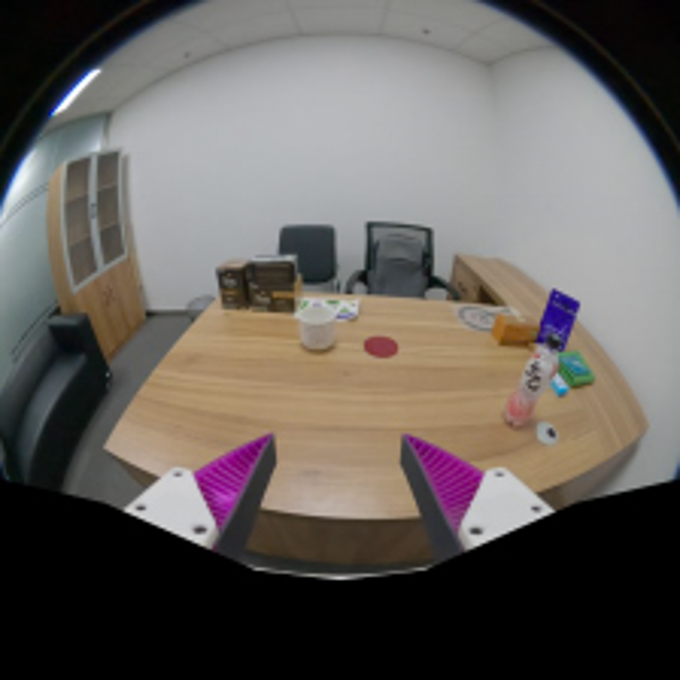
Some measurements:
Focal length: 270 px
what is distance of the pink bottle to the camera 421 mm
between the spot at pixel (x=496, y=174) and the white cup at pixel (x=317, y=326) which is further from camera the spot at pixel (x=496, y=174)
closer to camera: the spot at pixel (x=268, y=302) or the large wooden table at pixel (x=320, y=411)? the large wooden table at pixel (x=320, y=411)
